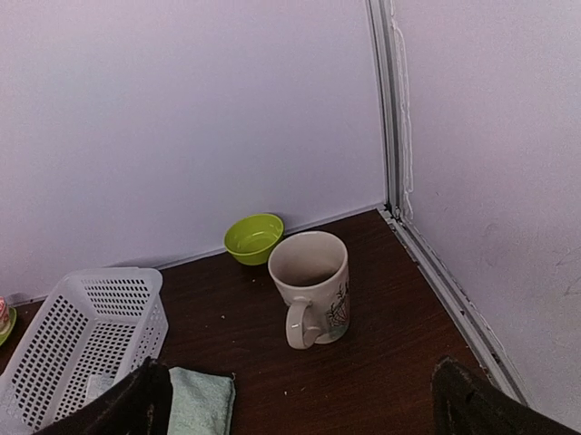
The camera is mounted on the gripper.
In this photo, of the surface at (309, 129) and the surface at (476, 304), the more distant one is the surface at (309, 129).
In this image, the depth of the surface at (241, 209) is roughly sixty centimetres.
Of the pair the surface at (95, 364) and the surface at (196, 263), the one farther out is the surface at (196, 263).
As far as I can tell, the surface at (279, 295) is forty-nine centimetres from the camera.
